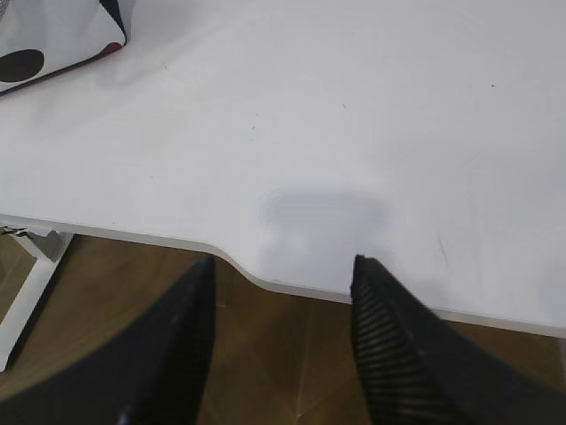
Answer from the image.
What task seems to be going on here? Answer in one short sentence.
The empty gripper is held near the edge of a mostly clear tabletop, and no clear task has started yet.
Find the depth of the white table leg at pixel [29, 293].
111.3 cm from the camera.
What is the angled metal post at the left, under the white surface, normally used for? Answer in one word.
Support
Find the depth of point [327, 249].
Its depth is about 34.3 cm.
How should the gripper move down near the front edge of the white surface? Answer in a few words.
Slowly, without hitting the edge
